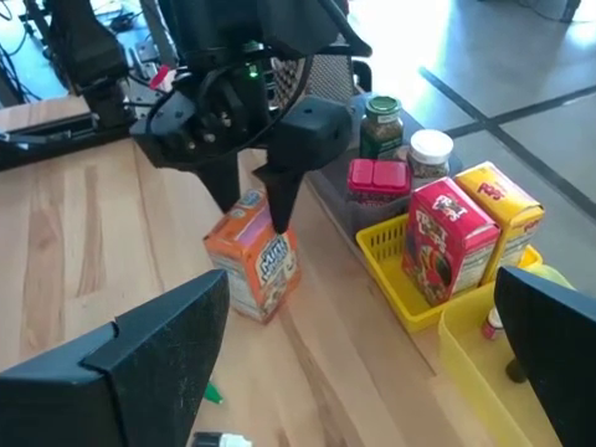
Would panning the wrist camera slightly right bring the red box @ [453, 231] nearer the image centre? Answer: Yes.
Which half of the photo, right or left, would you crop off to keep the red box @ [453, 231]? Answer: Left.
